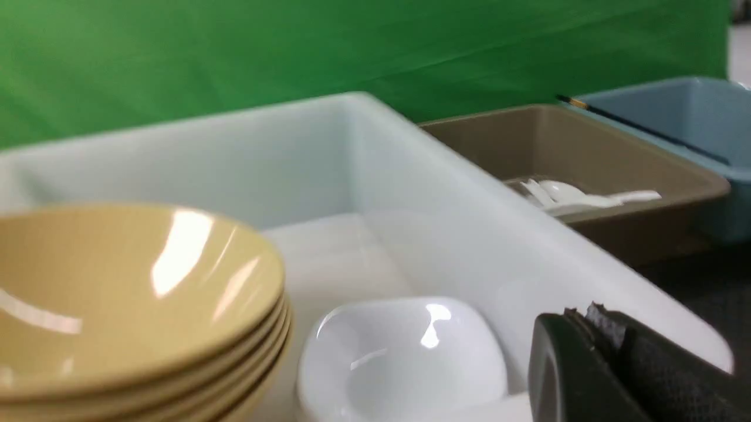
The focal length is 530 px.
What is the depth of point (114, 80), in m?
0.54
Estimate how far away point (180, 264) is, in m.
0.39
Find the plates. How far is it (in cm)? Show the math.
Position in the image: (405, 351)
Endpoints: (299, 365), (502, 353)
Apparent size = √((502 - 299)² + (365 - 353)²) = 203 px
True size ≈ 13.2 cm
Distance = focal length · true size / apparent size = 530 · 13.2 / 203 = 34.5 cm
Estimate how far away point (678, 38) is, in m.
0.74
